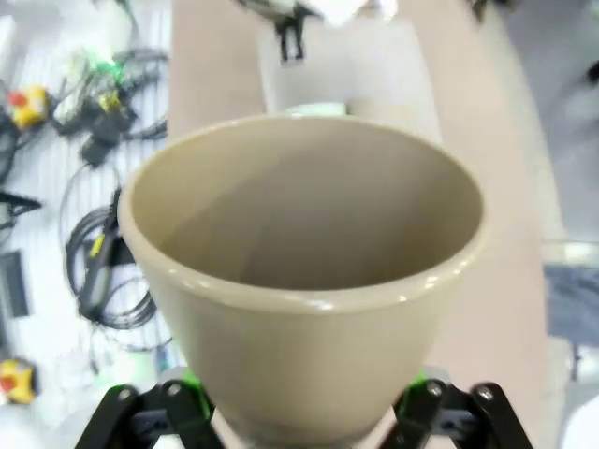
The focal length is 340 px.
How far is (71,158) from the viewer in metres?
0.59

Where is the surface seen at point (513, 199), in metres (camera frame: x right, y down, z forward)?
(0.356, -0.063, 0.494)

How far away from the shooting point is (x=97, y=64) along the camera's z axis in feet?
1.87

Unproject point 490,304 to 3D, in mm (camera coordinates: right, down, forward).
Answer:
(301, 107, 477)

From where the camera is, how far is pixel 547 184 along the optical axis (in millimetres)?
1434

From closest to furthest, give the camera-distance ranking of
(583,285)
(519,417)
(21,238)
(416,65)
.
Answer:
(416,65)
(519,417)
(21,238)
(583,285)

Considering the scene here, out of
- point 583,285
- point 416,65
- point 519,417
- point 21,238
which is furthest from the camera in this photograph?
point 583,285

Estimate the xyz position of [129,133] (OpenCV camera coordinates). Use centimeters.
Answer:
(-33.6, -20.3, 58.7)

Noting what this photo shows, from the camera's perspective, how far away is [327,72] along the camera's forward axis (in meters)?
0.49

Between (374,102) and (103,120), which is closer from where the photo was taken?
(374,102)

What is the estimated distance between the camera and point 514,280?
1.584 feet

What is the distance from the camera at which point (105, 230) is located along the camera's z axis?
21.19 inches

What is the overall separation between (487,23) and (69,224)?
2.19 m

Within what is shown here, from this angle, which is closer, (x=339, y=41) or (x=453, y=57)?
(x=339, y=41)

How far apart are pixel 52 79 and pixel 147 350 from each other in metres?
0.65

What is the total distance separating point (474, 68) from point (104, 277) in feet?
2.53

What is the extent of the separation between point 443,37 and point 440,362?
564mm

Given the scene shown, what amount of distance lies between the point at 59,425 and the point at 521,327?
3.179 ft

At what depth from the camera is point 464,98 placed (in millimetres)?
504

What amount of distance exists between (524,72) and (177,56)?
1911mm

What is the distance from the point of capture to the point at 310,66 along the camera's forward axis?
489 mm

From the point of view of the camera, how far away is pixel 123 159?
0.60m
